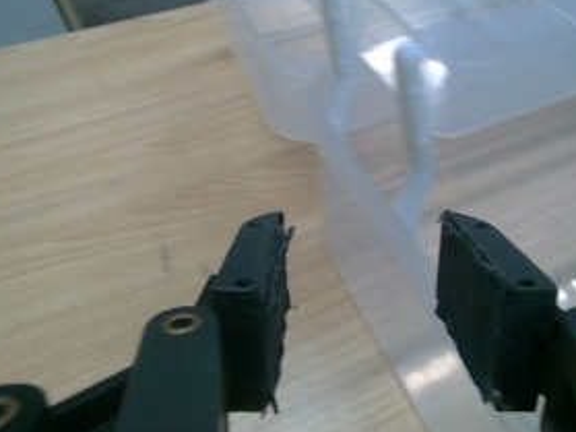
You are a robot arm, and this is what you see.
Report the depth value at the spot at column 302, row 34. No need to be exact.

41 centimeters

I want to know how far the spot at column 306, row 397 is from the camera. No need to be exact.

21 centimeters

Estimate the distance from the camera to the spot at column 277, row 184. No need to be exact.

30 centimeters

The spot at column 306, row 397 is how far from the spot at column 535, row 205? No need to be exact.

19 centimeters

